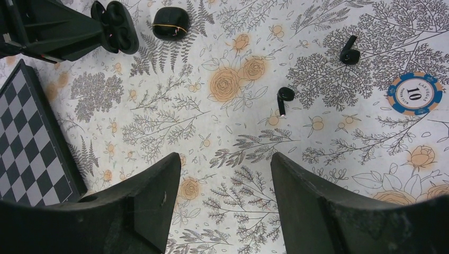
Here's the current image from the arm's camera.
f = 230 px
Operator: how far sideways is the poker chip at [414, 93] from the tool tip
Robot: right 174 mm
Operator: how far forward along the gripper's pointing direction is the poker chip at [414, 93] relative to the finger tips
Robot: 77 mm
